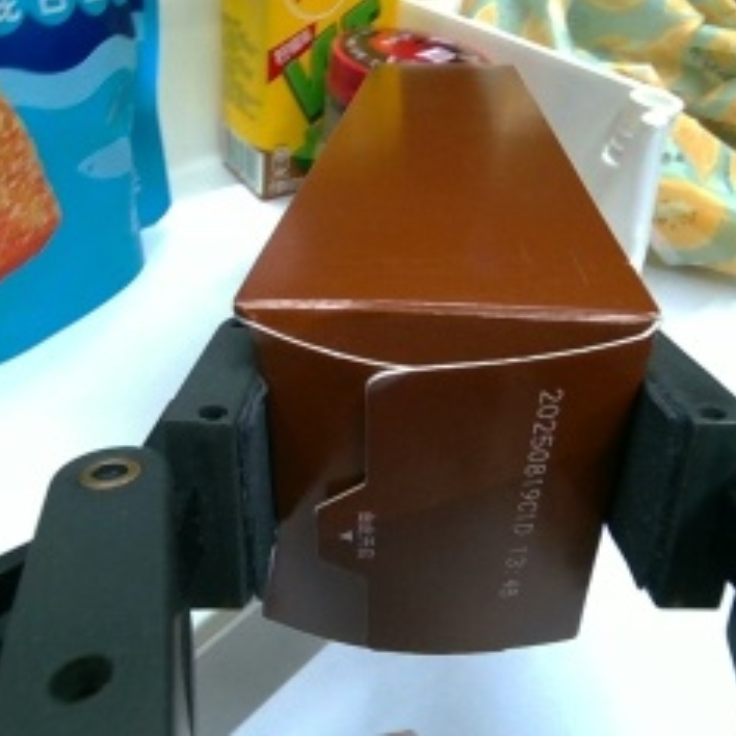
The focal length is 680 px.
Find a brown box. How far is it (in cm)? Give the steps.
Pixel: (447, 307)
Endpoints: (260, 358), (644, 358)
Apparent span = 644 − 260 = 384 px
Physical span ≈ 4.6 cm
Depth = focal length × physical span ÷ apparent span = 680 × 4.6 ÷ 384 = 8.1 cm
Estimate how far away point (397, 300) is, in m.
0.080
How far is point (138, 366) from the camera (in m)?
0.221
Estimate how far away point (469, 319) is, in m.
0.079
